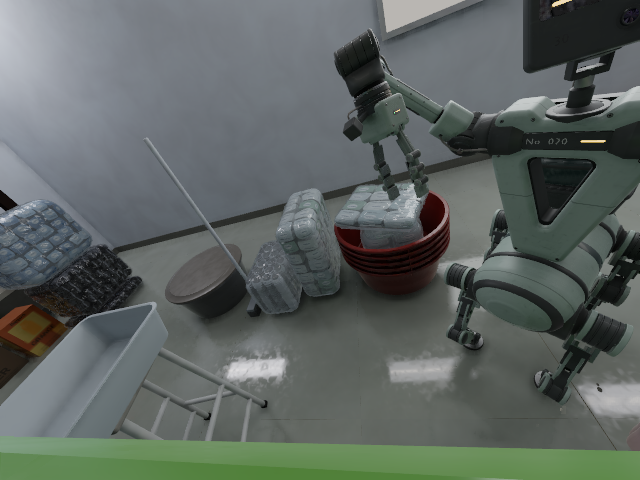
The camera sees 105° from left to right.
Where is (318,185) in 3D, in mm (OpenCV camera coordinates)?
(-16, -590, 2651)

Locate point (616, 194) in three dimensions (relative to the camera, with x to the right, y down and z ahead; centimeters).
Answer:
(63.4, -9.7, 52.3)

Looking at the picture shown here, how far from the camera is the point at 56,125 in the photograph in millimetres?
2506

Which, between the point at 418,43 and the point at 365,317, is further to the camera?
the point at 418,43

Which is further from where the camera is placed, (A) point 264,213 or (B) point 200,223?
(B) point 200,223

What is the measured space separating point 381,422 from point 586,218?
0.98 metres

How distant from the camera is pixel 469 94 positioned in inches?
79.73

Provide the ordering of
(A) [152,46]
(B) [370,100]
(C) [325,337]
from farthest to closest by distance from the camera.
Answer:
(A) [152,46], (C) [325,337], (B) [370,100]

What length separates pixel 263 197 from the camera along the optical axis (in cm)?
280.4

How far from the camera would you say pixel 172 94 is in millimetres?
2230

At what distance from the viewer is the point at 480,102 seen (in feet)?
6.73

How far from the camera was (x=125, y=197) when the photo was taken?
9.778ft

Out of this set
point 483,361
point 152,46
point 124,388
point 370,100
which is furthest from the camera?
point 152,46

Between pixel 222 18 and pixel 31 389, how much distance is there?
7.944ft

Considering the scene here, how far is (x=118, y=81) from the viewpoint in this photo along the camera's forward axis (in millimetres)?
2204

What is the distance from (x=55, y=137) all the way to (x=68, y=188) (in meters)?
0.65

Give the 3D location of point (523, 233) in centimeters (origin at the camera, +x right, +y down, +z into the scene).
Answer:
(59.7, -1.9, 71.8)

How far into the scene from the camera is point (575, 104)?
0.52 metres

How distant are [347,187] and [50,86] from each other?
295.7 centimetres

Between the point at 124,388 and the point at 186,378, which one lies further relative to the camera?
the point at 186,378

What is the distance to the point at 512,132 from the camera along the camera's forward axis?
0.59m

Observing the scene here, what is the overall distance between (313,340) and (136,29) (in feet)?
8.97

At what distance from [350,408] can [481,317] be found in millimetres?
763
